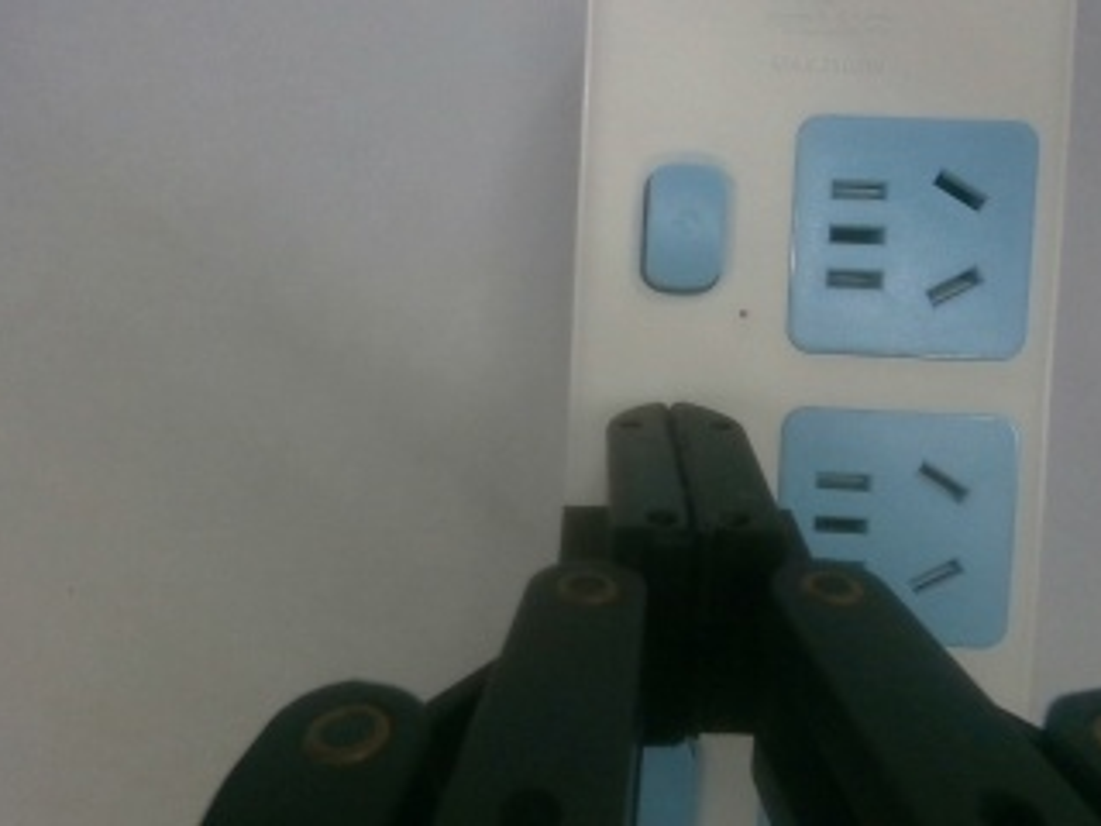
How wide should I open the fingers to get around the small blue switch?
=> about 1.1 cm
Sanity check: how long is the small blue switch really?
=> about 1.8 cm
Depth reading at the power strip?
=> about 10.7 cm
the depth at the small blue switch?
=> about 10.8 cm
Based on this photo, what's the distance between the small blue switch at [686, 201] and the power strip at [827, 135]?
=> about 2.2 cm
